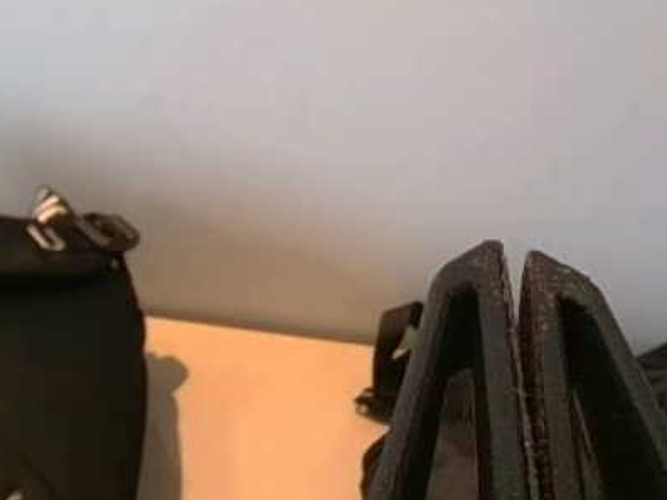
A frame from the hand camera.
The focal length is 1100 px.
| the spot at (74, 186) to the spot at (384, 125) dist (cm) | 22.9 |
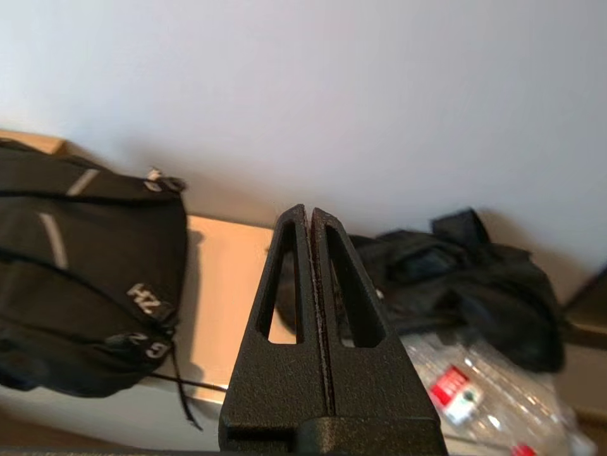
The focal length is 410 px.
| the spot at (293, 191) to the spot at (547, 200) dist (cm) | 41.3 |
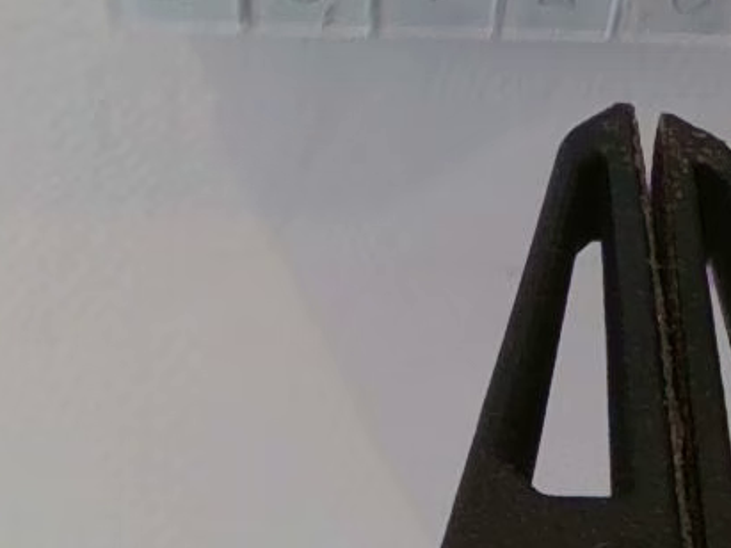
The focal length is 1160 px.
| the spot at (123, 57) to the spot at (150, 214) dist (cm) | 3.1 |
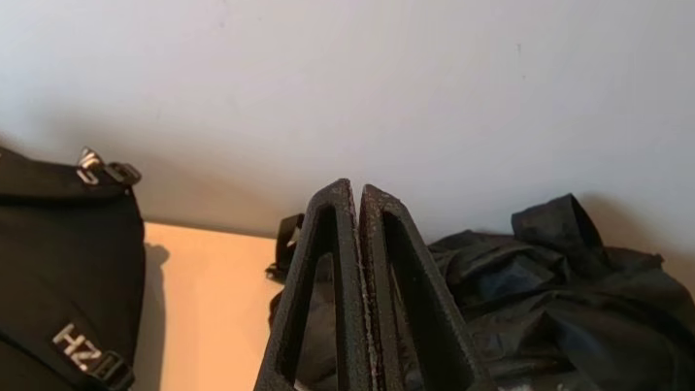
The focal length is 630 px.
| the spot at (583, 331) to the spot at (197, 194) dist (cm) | 46.3 |
